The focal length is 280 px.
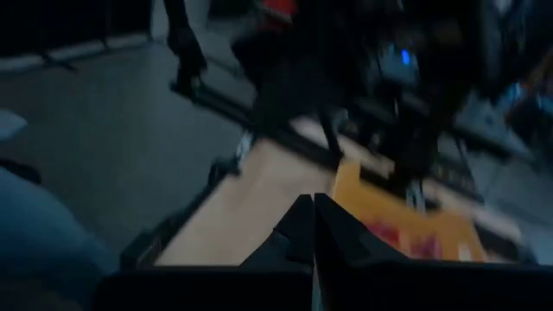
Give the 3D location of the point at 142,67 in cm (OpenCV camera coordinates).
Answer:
(-115.4, -75.4, 236.5)

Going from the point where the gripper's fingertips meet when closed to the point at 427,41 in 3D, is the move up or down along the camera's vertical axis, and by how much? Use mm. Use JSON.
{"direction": "up", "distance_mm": 81}

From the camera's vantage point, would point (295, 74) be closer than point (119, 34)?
Yes

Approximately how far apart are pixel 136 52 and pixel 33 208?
233.5 centimetres

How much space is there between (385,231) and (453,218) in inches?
5.13

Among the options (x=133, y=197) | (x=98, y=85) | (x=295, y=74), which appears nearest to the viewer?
(x=295, y=74)

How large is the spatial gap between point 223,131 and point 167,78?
78.9 cm

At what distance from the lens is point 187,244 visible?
1.447ft

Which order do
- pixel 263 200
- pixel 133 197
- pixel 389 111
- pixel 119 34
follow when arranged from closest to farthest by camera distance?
pixel 263 200 → pixel 389 111 → pixel 133 197 → pixel 119 34

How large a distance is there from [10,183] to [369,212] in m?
0.786

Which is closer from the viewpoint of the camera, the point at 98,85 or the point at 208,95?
the point at 208,95

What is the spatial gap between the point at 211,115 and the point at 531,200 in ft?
10.818

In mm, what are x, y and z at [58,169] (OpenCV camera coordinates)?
(-1075, 63, 1358)

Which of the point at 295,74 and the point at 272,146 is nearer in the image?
the point at 295,74

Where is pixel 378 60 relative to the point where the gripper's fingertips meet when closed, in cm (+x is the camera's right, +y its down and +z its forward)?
(5.1, -7.9, 6.4)

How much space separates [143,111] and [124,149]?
1.438 ft

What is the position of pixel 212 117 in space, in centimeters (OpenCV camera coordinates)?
(-50.2, -29.5, 213.1)

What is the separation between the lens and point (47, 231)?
0.618 m

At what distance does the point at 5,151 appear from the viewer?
1.346 metres

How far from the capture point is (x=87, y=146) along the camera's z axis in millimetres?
1532

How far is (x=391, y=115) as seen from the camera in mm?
937

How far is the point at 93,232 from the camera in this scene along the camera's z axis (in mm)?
1179

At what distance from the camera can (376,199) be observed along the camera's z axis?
1.885 ft

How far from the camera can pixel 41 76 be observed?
1.853 metres

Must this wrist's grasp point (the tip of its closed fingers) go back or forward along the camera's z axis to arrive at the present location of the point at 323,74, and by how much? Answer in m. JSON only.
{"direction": "forward", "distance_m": 0.065}

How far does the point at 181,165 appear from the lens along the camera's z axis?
165.5 centimetres

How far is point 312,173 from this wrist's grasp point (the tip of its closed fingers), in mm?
576
